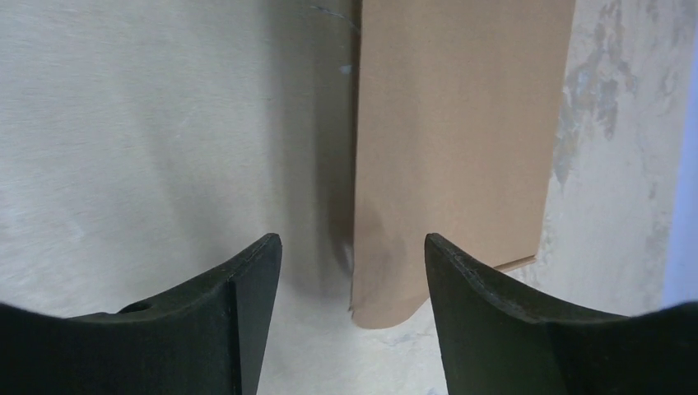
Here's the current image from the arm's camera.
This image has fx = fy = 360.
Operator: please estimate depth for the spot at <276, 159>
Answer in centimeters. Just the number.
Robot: 18.1
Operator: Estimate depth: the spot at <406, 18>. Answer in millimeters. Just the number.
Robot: 149
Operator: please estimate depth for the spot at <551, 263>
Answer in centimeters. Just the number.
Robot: 34.5
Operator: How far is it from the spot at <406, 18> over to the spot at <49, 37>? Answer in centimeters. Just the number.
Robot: 13.4
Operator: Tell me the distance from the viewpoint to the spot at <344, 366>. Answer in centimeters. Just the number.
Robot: 23.4
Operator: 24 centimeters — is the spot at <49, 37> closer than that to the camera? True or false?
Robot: True.
